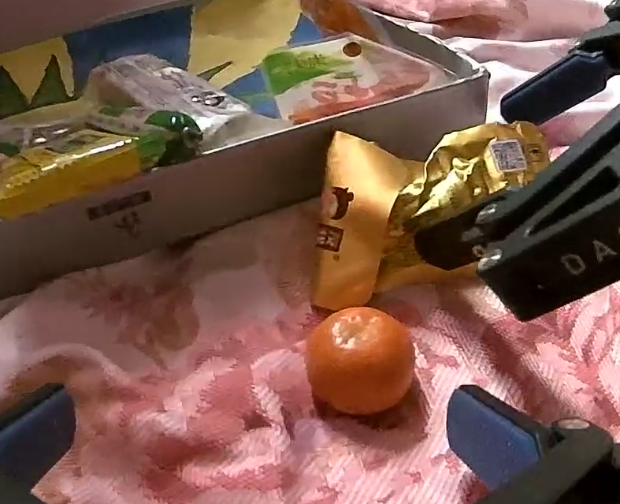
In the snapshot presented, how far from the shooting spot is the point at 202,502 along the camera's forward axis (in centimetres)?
14.8

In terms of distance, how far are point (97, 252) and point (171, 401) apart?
0.074m

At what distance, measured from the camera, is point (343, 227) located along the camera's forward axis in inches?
8.31

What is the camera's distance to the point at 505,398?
0.181 m

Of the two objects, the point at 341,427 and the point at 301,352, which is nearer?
the point at 341,427

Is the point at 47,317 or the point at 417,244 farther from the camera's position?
the point at 417,244

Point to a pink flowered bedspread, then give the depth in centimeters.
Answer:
(180, 332), 19.8 centimeters

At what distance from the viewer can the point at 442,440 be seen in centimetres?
17.0

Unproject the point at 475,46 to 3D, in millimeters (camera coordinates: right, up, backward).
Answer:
(111, 135, -361)

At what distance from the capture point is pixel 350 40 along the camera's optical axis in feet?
0.807

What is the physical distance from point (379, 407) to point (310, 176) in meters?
0.100

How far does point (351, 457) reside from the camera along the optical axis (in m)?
0.166

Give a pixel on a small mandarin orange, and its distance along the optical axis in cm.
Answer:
[361,360], 17.2 cm

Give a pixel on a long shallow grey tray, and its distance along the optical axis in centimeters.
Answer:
(116, 225), 20.9 centimeters

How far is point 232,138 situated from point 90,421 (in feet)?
0.419

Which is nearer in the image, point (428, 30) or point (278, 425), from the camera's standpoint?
point (278, 425)

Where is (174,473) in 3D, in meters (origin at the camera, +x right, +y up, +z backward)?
(-0.038, -0.063, -0.155)

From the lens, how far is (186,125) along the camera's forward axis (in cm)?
19.5

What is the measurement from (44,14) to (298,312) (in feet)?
1.328

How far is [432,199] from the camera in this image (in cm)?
21.6
